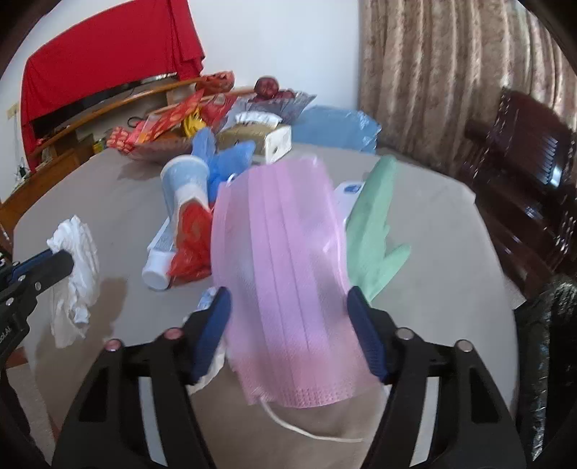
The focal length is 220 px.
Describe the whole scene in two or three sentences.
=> A pale table holds a cluster of items, including a striped pink and purple fabric-like item, a green item, a red packet and white and blue objects. Colourful packages sit toward the back, with a patterned curtain and dark chairs beyond. Black gripper parts reach in from the bottom of the view.
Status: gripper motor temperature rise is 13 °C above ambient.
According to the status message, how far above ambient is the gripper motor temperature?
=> It is 13 °C above ambient.
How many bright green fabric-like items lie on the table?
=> One
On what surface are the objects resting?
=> A pale grey table
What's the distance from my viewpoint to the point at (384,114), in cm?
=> 179.1
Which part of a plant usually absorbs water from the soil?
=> The roots usually absorb water from the soil.
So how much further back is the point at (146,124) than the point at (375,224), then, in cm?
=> 22.5
